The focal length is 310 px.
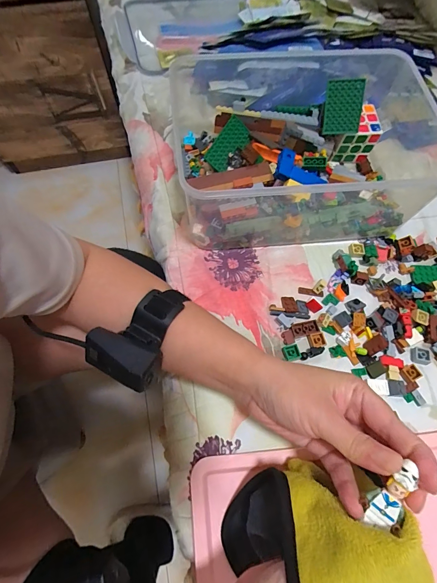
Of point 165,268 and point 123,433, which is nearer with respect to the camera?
point 165,268

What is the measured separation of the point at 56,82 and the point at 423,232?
3.110 ft

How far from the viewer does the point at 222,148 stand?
0.439 metres

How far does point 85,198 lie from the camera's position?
106.3 centimetres

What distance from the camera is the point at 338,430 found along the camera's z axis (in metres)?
0.213

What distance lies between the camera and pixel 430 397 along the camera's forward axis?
0.343 m

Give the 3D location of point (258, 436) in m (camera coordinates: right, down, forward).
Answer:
(0.042, 0.151, 0.326)

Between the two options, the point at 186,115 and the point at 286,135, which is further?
the point at 186,115

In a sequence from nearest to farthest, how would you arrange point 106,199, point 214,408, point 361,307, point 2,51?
point 214,408
point 361,307
point 2,51
point 106,199

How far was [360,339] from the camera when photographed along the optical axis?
367mm

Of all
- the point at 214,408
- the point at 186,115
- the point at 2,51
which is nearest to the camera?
the point at 214,408

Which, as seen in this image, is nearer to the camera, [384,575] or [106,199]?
[384,575]

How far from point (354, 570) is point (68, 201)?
1154 millimetres

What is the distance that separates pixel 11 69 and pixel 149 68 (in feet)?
1.554

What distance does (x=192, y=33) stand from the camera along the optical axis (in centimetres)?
60.0

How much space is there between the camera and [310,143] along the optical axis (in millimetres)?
438

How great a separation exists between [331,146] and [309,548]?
1.536 feet

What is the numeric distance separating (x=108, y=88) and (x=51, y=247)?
0.822 m

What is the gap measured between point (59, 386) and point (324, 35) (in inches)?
33.82

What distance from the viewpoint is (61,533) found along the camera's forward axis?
0.345m

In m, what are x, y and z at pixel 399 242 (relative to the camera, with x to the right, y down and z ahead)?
(0.248, -0.067, 0.427)

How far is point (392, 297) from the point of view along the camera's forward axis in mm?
392

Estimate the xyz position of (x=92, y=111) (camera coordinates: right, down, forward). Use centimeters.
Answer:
(-37.2, -52.8, 92.0)
